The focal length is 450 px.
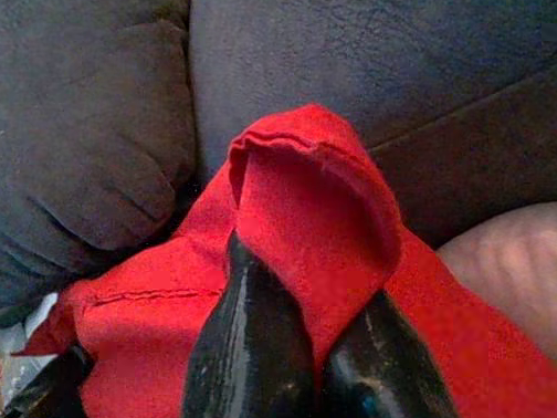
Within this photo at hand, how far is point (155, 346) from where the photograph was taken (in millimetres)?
127

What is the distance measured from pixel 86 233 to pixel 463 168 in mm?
191

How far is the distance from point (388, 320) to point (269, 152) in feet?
0.103

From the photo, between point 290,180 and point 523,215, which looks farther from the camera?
point 523,215

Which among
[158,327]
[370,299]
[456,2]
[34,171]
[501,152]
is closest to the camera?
[370,299]

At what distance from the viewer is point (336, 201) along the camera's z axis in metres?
0.067

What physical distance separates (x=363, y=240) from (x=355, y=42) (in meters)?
0.127

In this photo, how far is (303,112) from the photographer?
0.248 ft

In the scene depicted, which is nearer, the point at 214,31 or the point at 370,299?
the point at 370,299

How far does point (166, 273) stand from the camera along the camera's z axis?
0.462ft

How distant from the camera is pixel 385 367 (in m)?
0.058

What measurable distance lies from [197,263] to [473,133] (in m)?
0.118

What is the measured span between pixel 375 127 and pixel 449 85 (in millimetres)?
32

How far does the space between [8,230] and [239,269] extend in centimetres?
22.3

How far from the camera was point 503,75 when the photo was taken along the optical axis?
152 mm

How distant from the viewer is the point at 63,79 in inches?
10.21

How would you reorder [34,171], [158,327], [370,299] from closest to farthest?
[370,299]
[158,327]
[34,171]

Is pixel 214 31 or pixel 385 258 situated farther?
pixel 214 31

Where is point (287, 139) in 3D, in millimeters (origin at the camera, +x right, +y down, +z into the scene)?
(1, -11, 68)

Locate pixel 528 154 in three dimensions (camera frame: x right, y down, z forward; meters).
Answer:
(0.101, -0.022, 0.179)

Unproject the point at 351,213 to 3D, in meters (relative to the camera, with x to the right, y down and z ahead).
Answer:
(0.011, 0.001, 0.066)

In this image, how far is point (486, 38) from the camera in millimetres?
146

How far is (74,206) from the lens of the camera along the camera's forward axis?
0.771 ft
